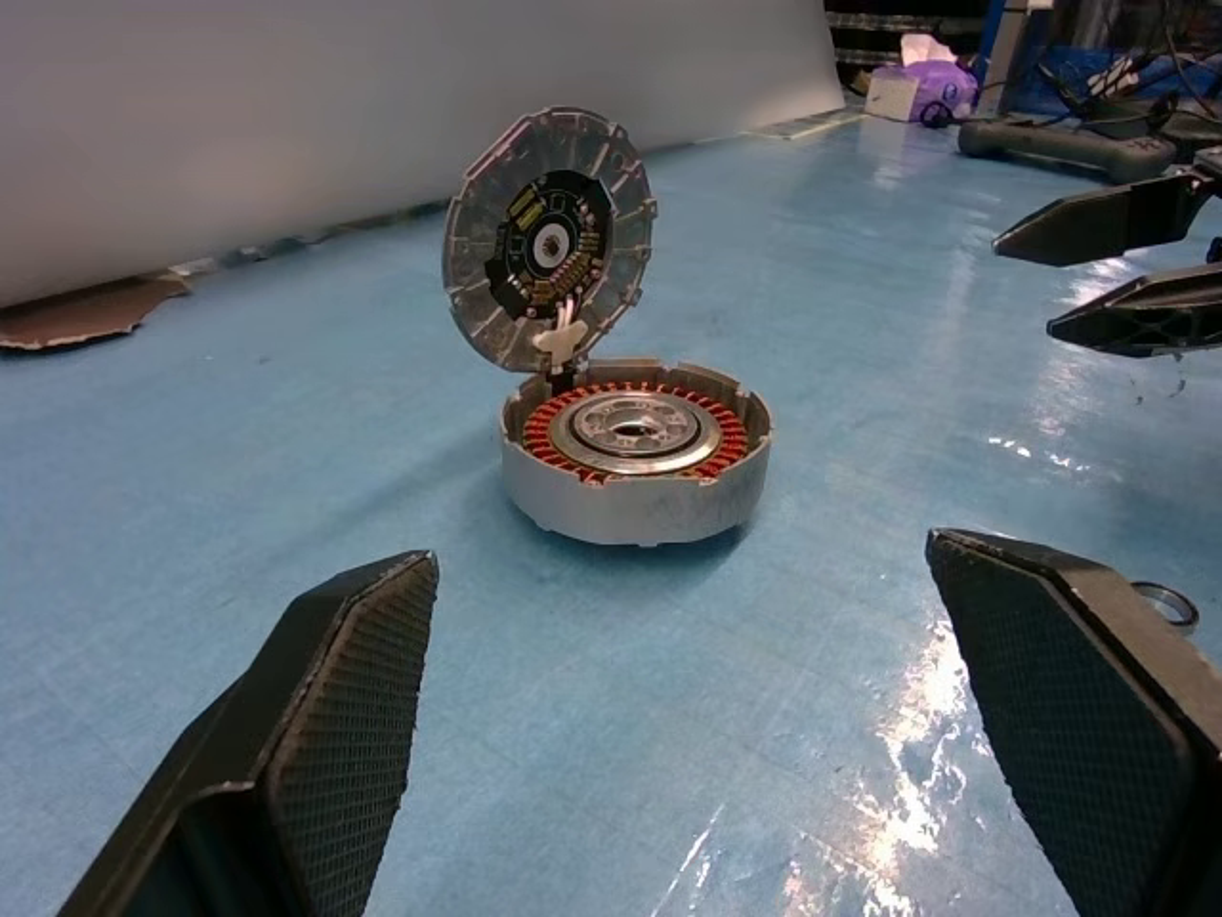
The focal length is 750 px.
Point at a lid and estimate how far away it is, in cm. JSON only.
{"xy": [548, 224], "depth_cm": 25.6}
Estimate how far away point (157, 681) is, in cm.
19.8
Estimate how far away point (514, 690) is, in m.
0.20
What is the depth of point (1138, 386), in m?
0.38
